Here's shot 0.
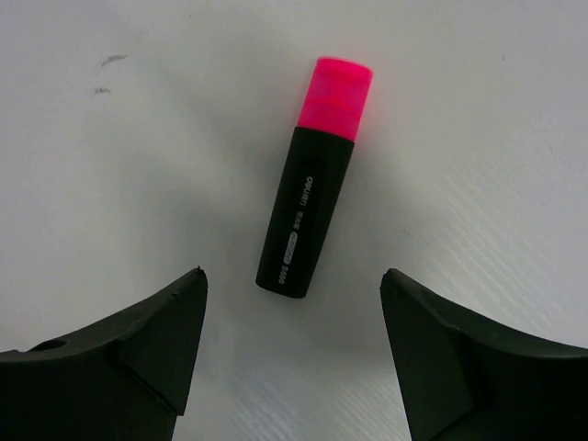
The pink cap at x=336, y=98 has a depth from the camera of 154 mm.
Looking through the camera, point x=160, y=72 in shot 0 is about 178 mm away.
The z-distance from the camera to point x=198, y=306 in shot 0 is 135 mm.
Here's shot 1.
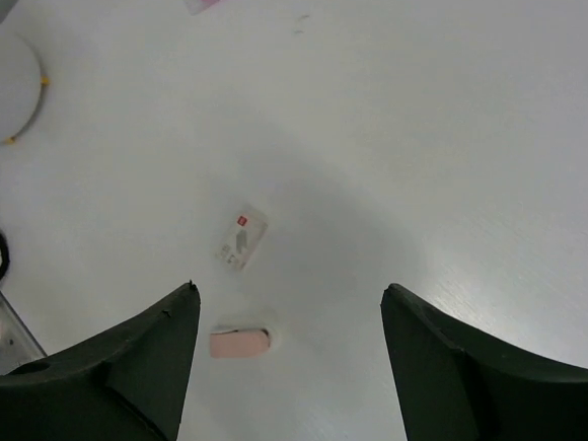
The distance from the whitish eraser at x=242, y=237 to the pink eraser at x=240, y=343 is 102 mm.
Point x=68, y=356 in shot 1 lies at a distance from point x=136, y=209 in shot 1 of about 396 mm.
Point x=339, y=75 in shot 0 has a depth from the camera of 154 mm.
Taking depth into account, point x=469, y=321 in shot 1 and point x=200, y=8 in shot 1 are 441 mm apart.
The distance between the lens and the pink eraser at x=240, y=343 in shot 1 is 365 mm.
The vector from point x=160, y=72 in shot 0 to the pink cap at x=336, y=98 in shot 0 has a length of 90 mm.
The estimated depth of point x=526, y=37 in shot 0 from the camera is 161 mm.
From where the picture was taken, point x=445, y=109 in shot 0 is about 164 mm away.
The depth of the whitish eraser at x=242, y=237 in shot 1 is 400 mm.
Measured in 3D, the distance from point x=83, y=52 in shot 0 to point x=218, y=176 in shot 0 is 96 mm.
